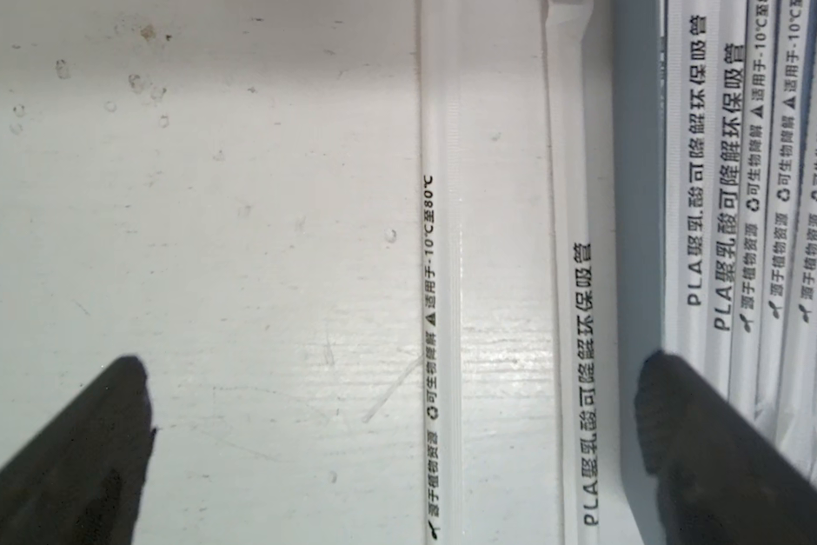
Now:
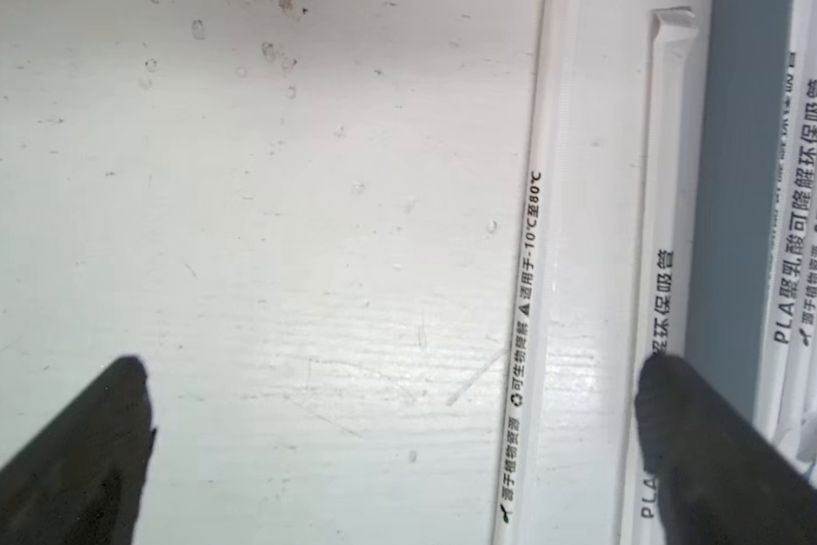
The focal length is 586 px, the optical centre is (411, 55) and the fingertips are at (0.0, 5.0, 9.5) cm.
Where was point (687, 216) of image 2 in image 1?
[604, 204]
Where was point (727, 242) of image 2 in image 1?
[646, 229]
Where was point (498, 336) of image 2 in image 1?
[410, 347]
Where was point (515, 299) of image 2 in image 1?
[423, 308]
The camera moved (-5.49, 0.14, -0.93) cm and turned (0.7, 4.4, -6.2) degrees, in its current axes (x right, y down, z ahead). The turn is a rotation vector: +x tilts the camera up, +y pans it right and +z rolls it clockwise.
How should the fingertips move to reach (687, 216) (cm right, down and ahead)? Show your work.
In image 1: (604, 204)
Lens distortion: small
Corrected for the turn = (604, 204) rotated by (-0.7, -4.4, 6.2) degrees = (539, 226)
Shift in x = 539 - 687 = -148 px
Pixels from centre = 539 - 411 = 128 px
Depth = (focal length · move right - pixels from centre · move ahead) / shift = (586 · (-5.49) - 128 · (-0.93)) / (-148) = (-3217.14 - (-119.04)) / (-148) = -3098.1 / (-148) = 20.9 cm
Right of the camera ≈ 9.9 cm
Down from the camera ≈ 5.4 cm
From the fingertips = (right, down, depth) - fingertips = (9.9, 5.4, 20.9) - (0.0, 5.0, 9.5) = (9.9, 0.4, 11.4) cm
Between the fingers? no
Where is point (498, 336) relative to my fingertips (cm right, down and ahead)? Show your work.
In image 1: (410, 347)
Lens distortion: small
Corrected for the turn = (410, 347) rotated by (-0.7, -4.4, 6.2) degrees = (333, 353)
Shift in x = 333 - 498 = -165 px
Pixels from centre = 333 - 411 = -78 px
Depth = (focal length · move right - pixels from centre · move ahead) / shift = (586 · (-5.49) - (-78) · (-0.93)) / (-165) = (-3217.14 - 72.54) / (-165) = -3289.68 / (-165) = 19.9 cm
Right of the camera ≈ 3.0 cm
Down from the camera ≈ 8.9 cm
From the fingertips = (right, down, depth) - fingertips = (3.0, 8.9, 19.9) - (0.0, 5.0, 9.5) = (3.0, 3.9, 10.4) cm
Between the fingers? no
